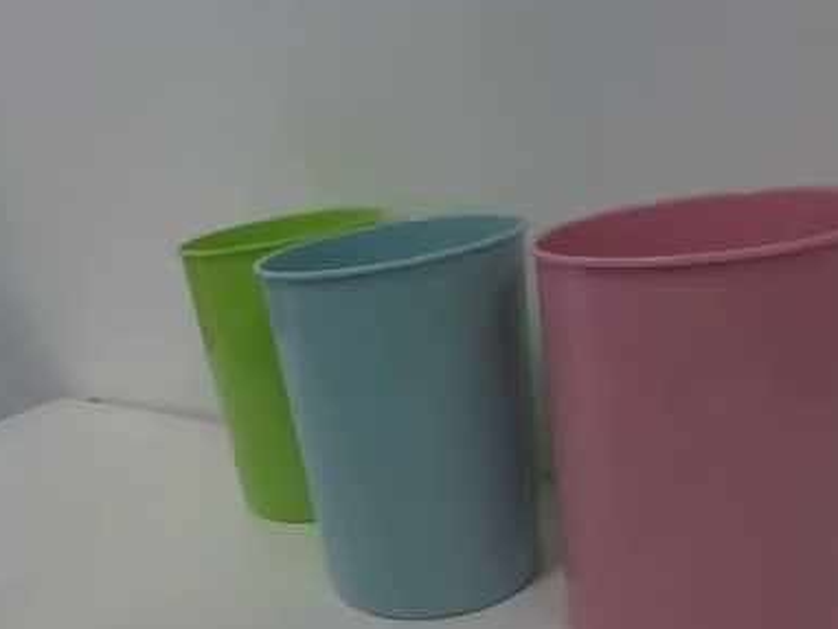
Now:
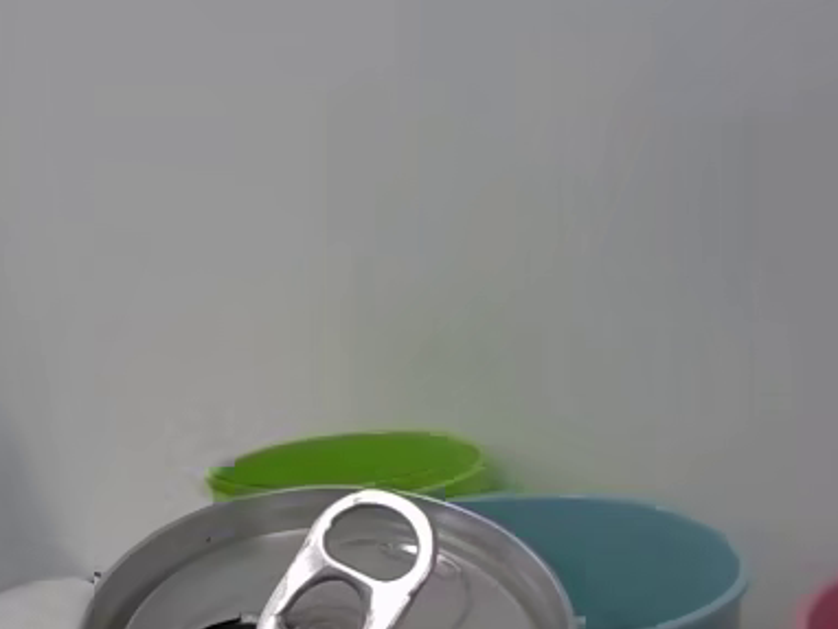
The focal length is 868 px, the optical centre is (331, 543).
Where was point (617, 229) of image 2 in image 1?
[457, 20]
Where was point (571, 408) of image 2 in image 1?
[439, 168]
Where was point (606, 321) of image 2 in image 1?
[456, 94]
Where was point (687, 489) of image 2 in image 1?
[521, 218]
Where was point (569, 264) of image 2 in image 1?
[427, 52]
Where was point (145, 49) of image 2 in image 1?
out of view
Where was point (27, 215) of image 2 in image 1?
out of view
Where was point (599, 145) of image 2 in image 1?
out of view
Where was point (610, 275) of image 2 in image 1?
[456, 57]
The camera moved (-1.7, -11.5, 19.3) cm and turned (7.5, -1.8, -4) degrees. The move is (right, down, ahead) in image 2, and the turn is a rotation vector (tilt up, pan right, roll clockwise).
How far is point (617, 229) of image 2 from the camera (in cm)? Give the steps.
In image 1: (457, 20)
Lens distortion: too large to triangulate
Depth ≈ 43.7 cm
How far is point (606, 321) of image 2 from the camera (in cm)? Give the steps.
In image 1: (456, 94)
Lens distortion: small
With the camera's turn undone = (456, 94) rotated by (-7.5, 1.8, 4) degrees = (502, 238)
Shift in x = 502 - 606 = -104 px
Pixels from centre = 502 - 331 = 171 px
Depth = (focal length × move right - pixels from centre × move ahead) / shift = (868 × (-1.7) - 171 × 19.3) / (-104) = (-1475.6 - 3300.3) / (-104) = -4775.9 / (-104) = 45.9 cm
